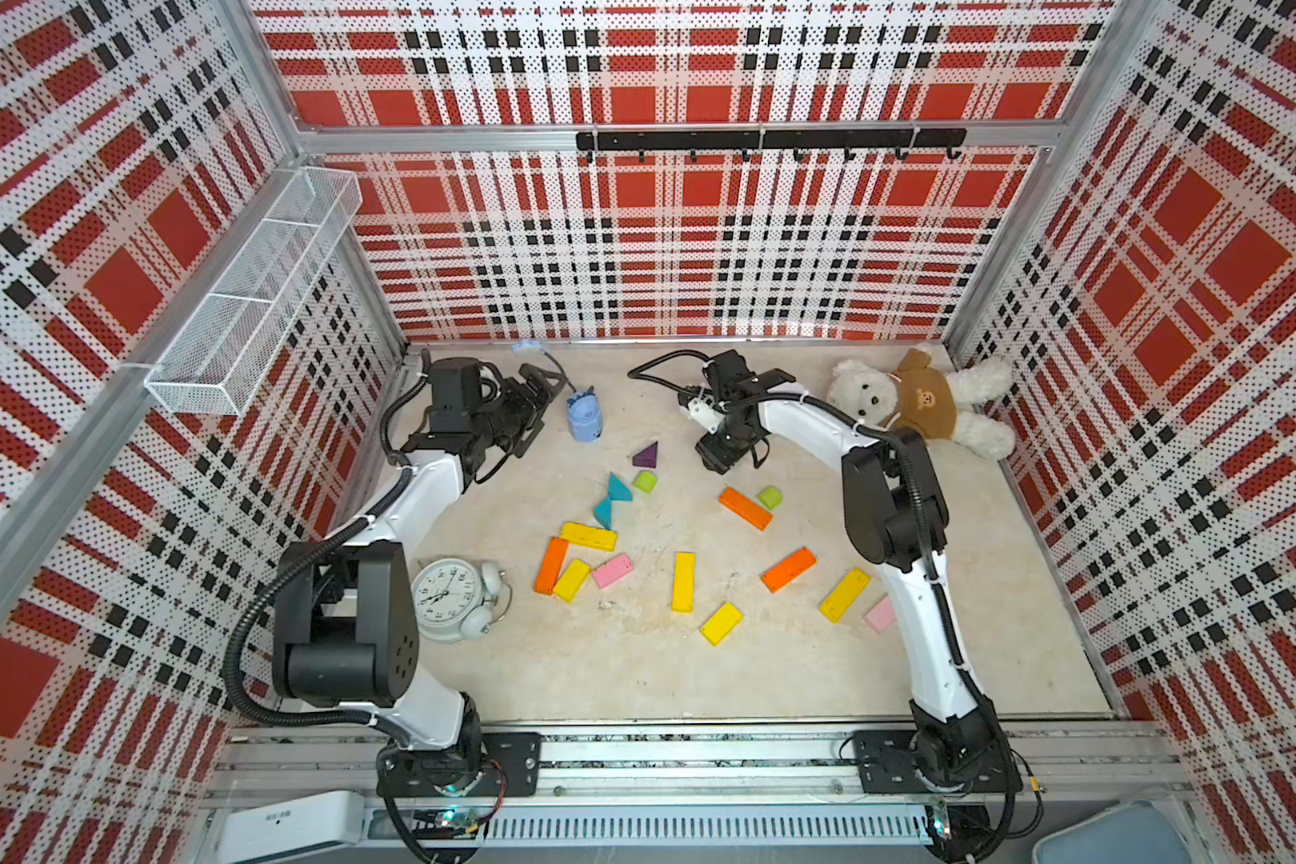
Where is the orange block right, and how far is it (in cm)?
(780, 574), 90.8 cm
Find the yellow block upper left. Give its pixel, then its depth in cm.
(599, 539), 94.2 cm
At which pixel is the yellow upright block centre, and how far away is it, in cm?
(685, 600), 88.1 cm
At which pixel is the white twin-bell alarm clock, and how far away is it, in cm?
(456, 602), 84.7 cm
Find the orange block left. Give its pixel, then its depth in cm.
(555, 554), 93.5 cm
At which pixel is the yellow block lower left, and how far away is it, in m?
(576, 574), 0.909 m
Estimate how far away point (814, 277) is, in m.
1.178
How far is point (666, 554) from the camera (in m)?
0.940
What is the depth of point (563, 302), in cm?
122.1
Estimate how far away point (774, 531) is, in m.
0.966
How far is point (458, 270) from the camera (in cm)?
113.8
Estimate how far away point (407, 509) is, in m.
0.541
